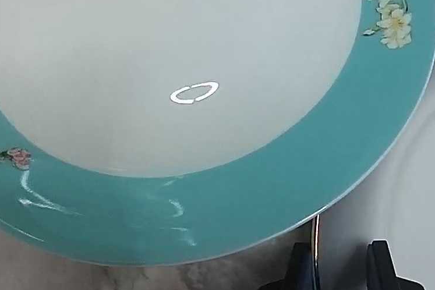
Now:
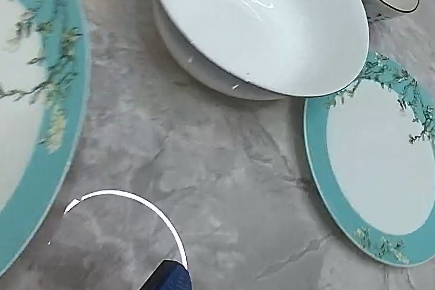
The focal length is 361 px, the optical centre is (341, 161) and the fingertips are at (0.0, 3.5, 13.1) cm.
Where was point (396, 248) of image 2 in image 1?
out of view
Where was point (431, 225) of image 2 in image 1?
out of view
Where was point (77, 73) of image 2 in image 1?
out of view
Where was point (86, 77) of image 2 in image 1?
out of view
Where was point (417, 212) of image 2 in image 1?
out of view
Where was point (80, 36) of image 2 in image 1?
out of view
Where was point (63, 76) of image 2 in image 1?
out of view
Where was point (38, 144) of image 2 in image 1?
[361, 35]
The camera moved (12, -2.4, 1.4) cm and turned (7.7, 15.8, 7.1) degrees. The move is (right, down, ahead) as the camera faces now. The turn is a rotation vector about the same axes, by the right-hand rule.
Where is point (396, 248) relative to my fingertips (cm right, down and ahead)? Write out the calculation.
Match in image 1: out of view, so can't triangulate
Depth ≈ 29.9 cm
Right of the camera ≈ 4.8 cm
Down from the camera ≈ 7.4 cm
Offset = (right, down, depth) - fingertips = (4.8, 7.4, 29.9) - (0.0, 3.5, 13.1) = (4.8, 3.9, 16.8) cm
Between the fingers? no
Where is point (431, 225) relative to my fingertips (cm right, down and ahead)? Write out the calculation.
Match in image 1: out of view, so can't triangulate
Depth ≈ 34.1 cm
Right of the camera ≈ 8.9 cm
Down from the camera ≈ 6.2 cm
Offset = (right, down, depth) - fingertips = (8.9, 6.2, 34.1) - (0.0, 3.5, 13.1) = (8.9, 2.7, 21.0) cm
Between the fingers? no
